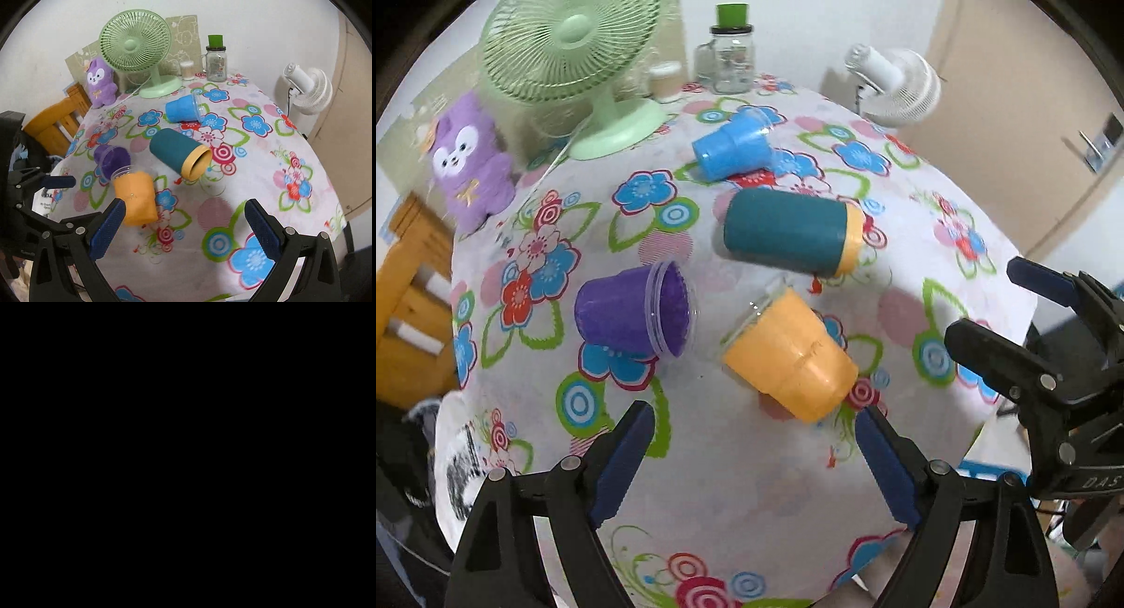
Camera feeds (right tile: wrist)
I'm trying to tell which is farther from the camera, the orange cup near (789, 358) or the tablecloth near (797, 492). tablecloth
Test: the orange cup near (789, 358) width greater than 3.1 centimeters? yep
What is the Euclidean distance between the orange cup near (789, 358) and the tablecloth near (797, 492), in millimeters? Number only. 108
